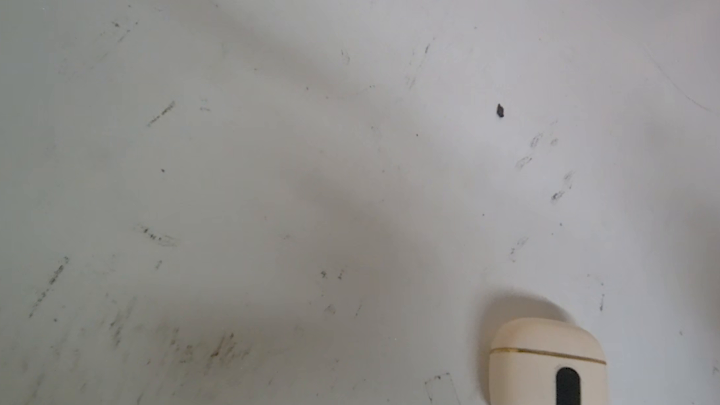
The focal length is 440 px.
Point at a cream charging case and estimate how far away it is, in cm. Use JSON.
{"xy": [550, 384], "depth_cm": 17.4}
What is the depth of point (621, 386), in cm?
21.5
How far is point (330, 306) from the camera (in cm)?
17.2
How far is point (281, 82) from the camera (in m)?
0.187
